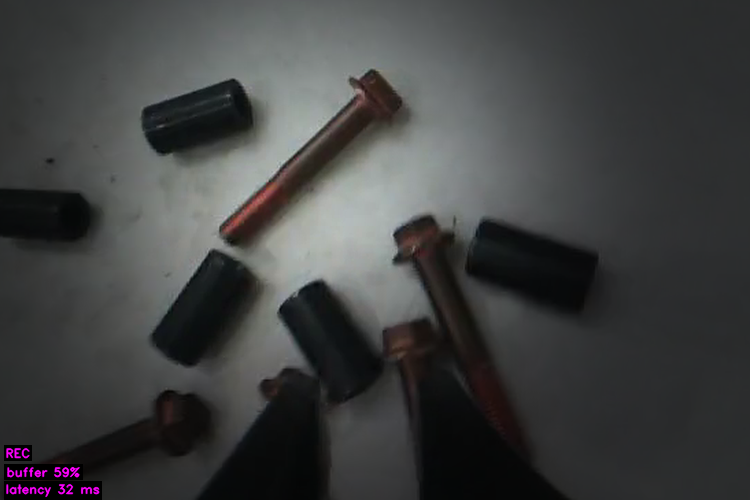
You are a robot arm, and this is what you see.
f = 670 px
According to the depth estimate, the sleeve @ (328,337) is 8 inches from the camera.
